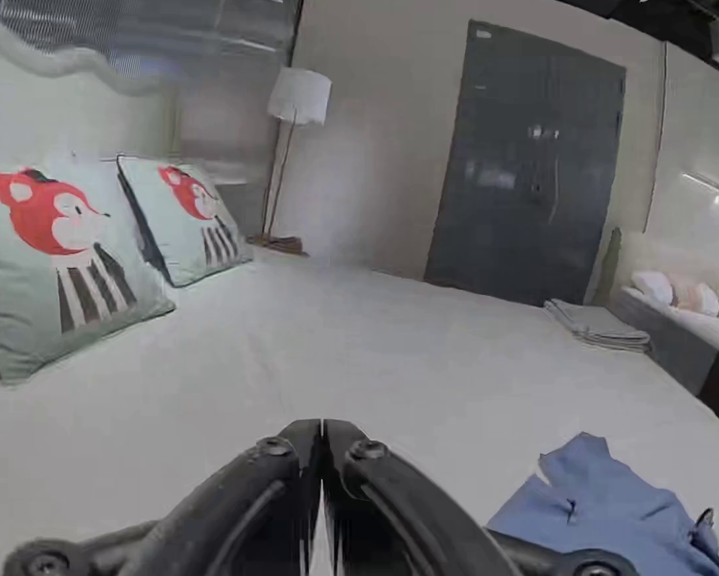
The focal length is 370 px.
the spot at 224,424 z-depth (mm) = 469
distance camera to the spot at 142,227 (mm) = 902
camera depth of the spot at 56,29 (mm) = 671
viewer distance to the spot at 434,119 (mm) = 2690
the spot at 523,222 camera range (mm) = 2825
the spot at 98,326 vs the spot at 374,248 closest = spot at 98,326
